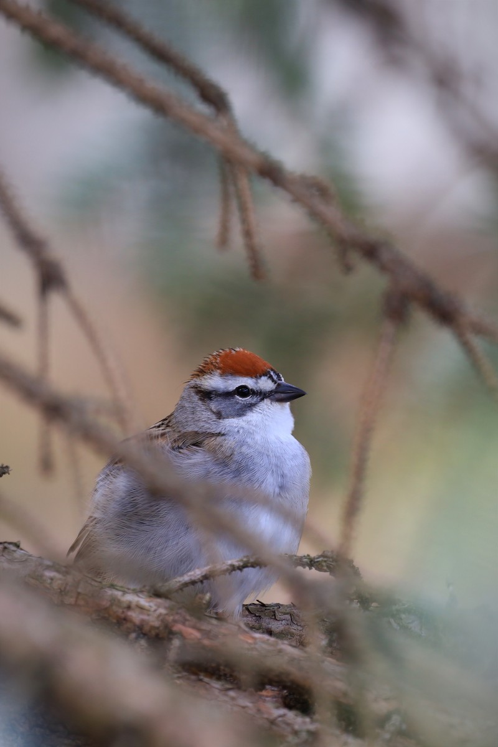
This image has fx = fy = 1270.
**How wide is the bird from the gripper's point of view?**
roughly 6 centimetres

